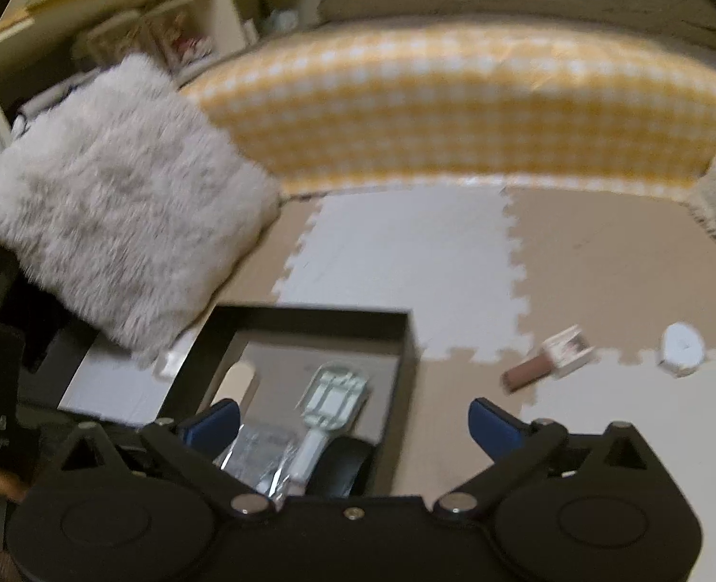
Q1. which is deeper point <209, 291> or point <332, 393>
Tell me briefly.
A1. Point <209, 291> is further.

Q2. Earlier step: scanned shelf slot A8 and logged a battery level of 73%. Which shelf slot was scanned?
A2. The scanned shelf slot was A8.

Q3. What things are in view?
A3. A fluffy pale cushion, a dark open box with several items in it, a brown-and-white object, a small white rounded object, foam floor tiles, a yellow checked cloth and a black gripper with blue pads are in view.

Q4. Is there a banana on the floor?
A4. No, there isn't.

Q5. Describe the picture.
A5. A black gripper is held over a floor of beige and white foam tiles, with an open box of items, a fluffy cushion and a checked cloth nearby.

